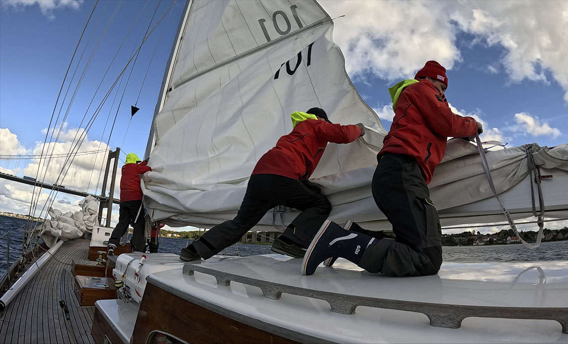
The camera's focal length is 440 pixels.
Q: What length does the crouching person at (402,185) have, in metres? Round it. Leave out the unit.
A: 1.14
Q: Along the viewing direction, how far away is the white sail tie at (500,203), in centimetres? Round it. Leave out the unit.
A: 243
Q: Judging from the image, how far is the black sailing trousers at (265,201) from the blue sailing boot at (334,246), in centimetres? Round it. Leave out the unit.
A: 93
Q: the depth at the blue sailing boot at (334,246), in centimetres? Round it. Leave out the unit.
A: 214
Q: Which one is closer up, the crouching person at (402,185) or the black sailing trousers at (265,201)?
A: crouching person
